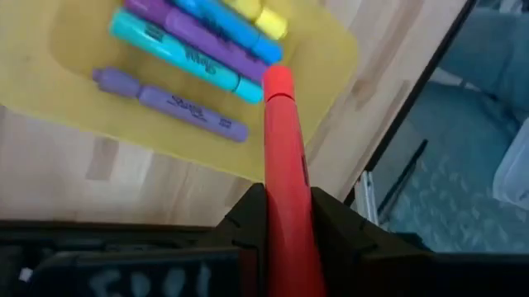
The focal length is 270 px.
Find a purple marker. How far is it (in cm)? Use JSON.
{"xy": [116, 82], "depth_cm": 17.4}
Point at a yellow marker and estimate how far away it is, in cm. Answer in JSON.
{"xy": [269, 21], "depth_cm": 20.0}
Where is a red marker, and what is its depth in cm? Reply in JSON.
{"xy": [294, 266], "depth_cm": 7.7}
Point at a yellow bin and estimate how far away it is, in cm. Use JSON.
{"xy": [58, 44], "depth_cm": 16.6}
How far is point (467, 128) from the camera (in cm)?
67.9
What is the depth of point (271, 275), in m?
0.078
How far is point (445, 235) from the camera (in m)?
2.025
